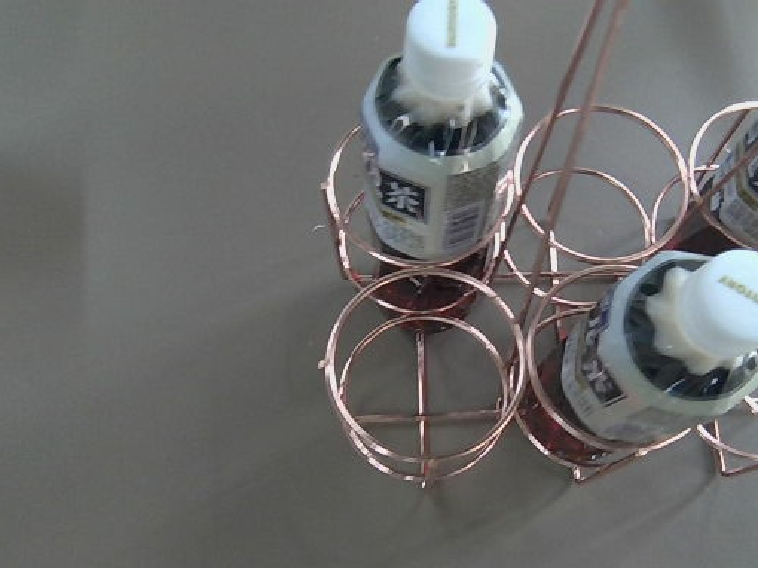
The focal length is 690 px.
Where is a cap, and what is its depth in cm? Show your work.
Position in the image: (449, 33)
Endpoints: (403, 50), (494, 50)
Size in pixels = 494 - 403 = 91 px
True size ≈ 3.1 cm
Depth = focal length * true size / size in pixels = 690 * 3.1 / 91 = 23.5 cm
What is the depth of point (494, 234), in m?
0.330
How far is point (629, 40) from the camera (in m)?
0.504
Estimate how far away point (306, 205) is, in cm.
43.9
